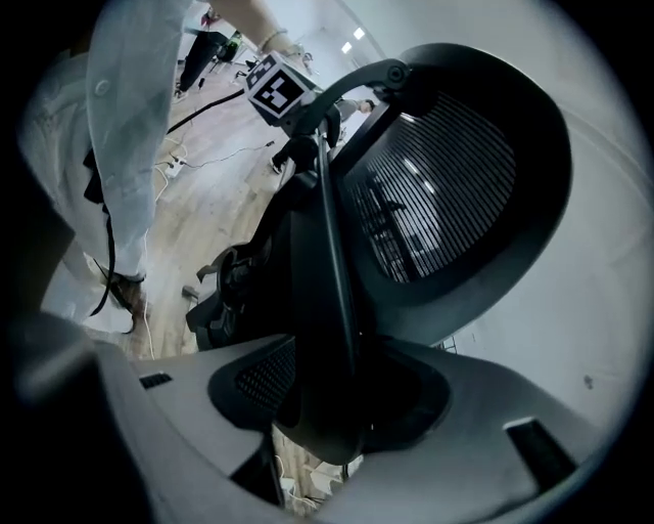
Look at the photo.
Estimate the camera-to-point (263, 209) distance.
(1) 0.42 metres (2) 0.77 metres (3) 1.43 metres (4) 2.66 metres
(3) 1.43 metres

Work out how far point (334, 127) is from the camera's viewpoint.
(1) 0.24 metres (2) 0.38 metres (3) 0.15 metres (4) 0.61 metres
(1) 0.24 metres

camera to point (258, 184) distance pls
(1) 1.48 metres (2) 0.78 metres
(1) 1.48 metres

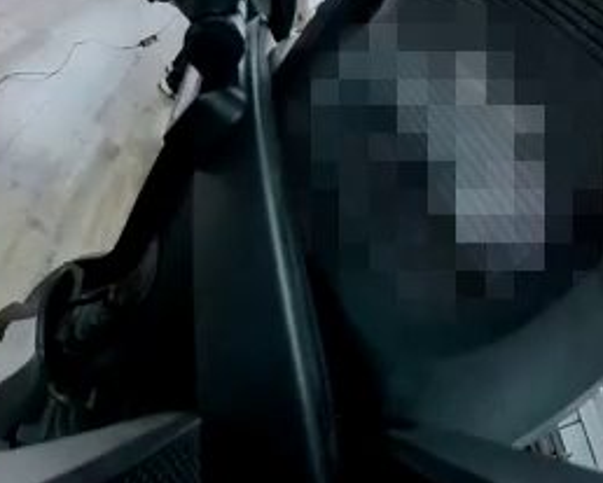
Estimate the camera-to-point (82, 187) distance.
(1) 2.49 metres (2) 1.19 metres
(2) 1.19 metres

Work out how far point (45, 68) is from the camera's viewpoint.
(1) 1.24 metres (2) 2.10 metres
(1) 1.24 metres

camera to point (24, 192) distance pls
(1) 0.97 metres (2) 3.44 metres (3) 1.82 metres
(1) 0.97 metres

